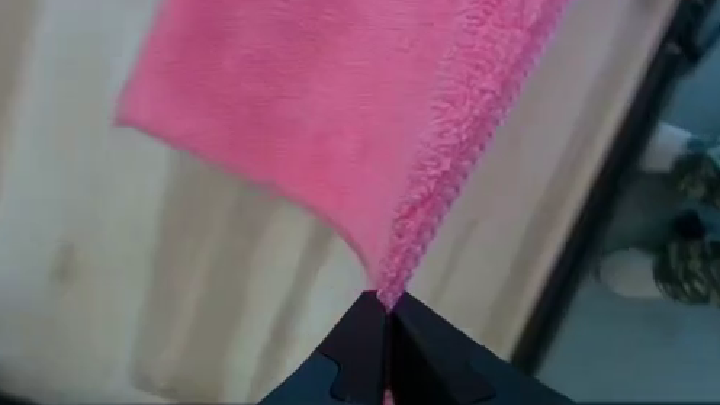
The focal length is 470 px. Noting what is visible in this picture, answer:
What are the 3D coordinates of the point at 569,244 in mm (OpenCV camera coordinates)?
(124, 25, 282)

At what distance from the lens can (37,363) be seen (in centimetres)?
27.5

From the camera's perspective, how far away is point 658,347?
3.774 feet

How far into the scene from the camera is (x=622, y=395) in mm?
1176

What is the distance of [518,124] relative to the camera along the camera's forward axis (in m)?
0.271

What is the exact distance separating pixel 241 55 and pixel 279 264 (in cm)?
11.8

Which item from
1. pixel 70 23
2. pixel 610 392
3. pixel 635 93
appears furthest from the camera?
pixel 610 392

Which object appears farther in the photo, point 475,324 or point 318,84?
point 475,324

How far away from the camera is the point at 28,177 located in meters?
0.259

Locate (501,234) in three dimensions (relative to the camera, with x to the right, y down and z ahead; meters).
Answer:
(0.083, 0.019, 0.280)

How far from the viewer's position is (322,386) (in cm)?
6.1

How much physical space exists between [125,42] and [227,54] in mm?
56

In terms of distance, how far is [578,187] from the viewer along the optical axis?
0.278 m

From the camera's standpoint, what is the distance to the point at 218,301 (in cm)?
27.6

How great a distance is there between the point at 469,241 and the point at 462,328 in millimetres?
55

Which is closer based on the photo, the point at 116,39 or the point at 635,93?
the point at 116,39

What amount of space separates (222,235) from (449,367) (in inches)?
8.77

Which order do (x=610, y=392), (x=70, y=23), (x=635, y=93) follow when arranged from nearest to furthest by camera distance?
(x=70, y=23), (x=635, y=93), (x=610, y=392)

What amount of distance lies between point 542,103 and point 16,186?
11.87 inches

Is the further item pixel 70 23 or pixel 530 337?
pixel 530 337

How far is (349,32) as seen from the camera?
244 millimetres

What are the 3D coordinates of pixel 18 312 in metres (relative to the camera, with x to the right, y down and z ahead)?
(-0.207, 0.067, 0.270)

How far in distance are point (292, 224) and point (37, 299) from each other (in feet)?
0.531
